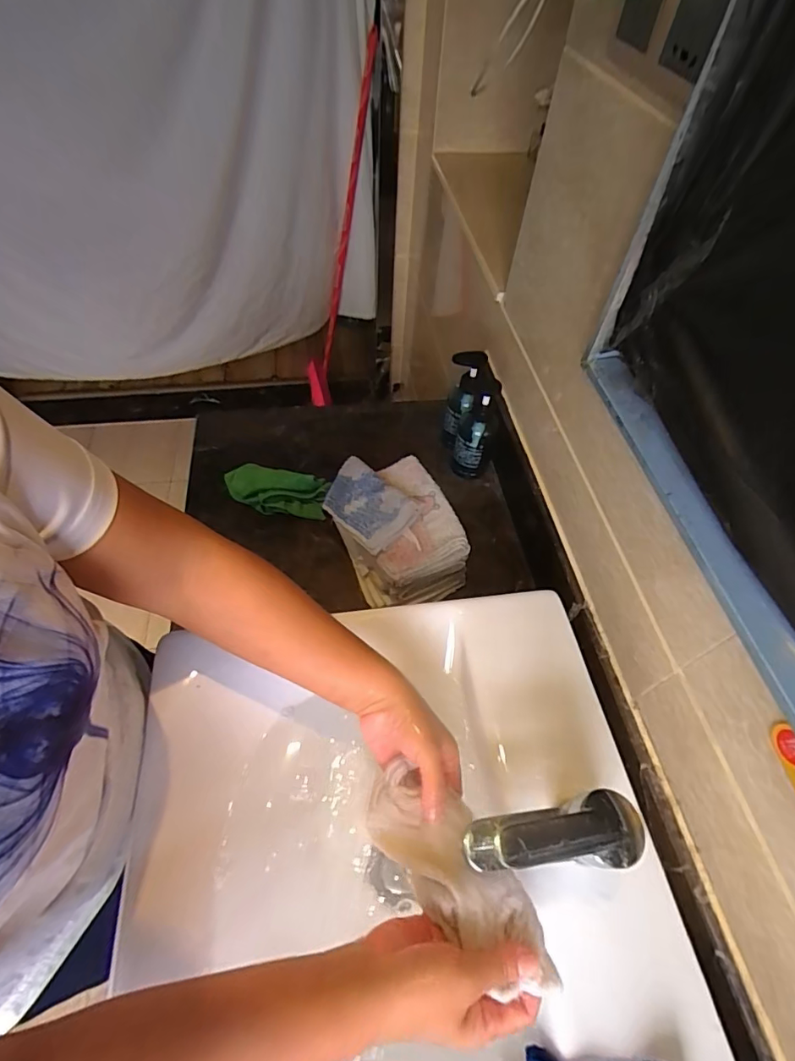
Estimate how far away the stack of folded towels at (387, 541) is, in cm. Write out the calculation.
Endpoints: (401, 459), (400, 606)
Physical size ≈ 20.3 cm
Size in pixels = √((401 - 400)² + (606 - 459)²) = 147 px
Focal length ≈ 490 px
Distance from the camera = focal length · physical size / size in pixels = 490 · 20.3 / 147 = 67.7 cm
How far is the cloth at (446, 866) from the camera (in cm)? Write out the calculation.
Endpoints: (379, 772), (545, 993)
Physical size ≈ 20.7 cm
Size in pixels = √((545 - 379)² + (993 - 772)²) = 276 px
Distance from the camera = focal length · physical size / size in pixels = 490 · 20.7 / 276 = 36.8 cm
